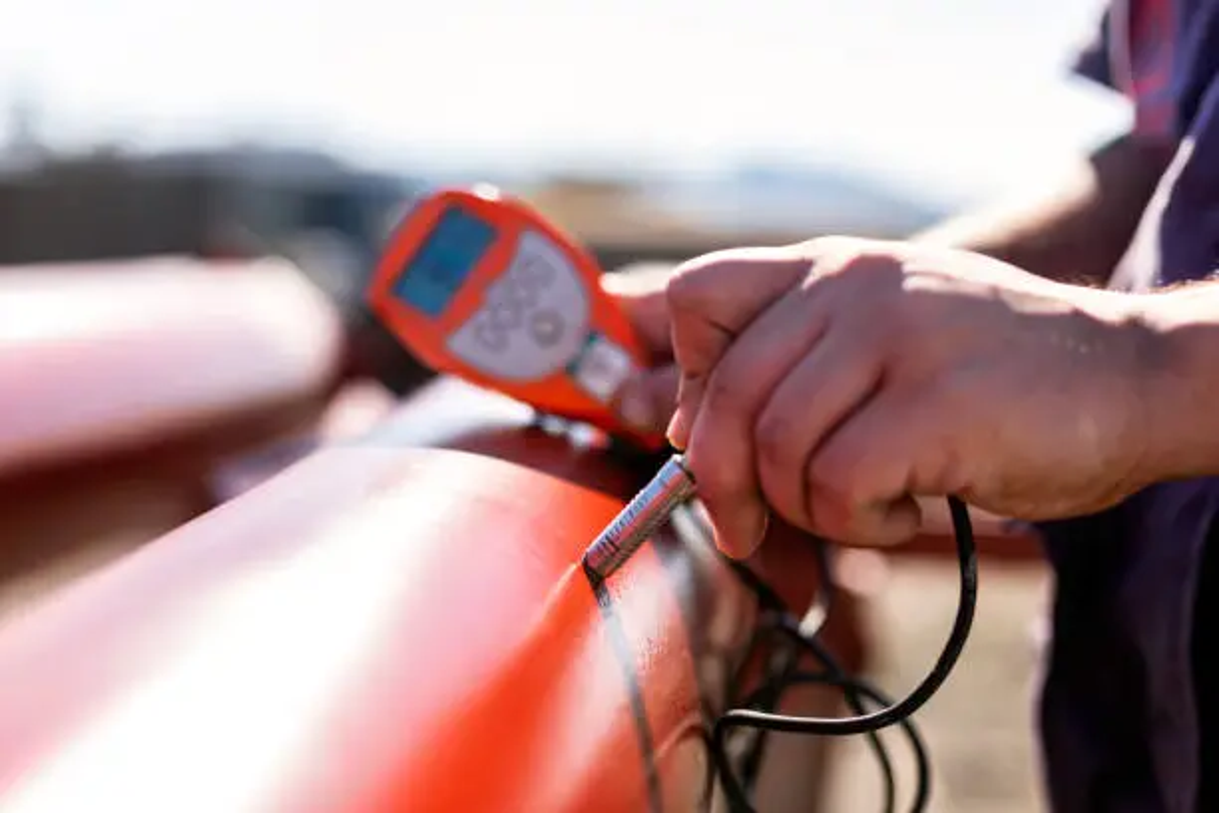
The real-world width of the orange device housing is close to 5.5 cm.
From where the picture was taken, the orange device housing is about 73.2 cm away.
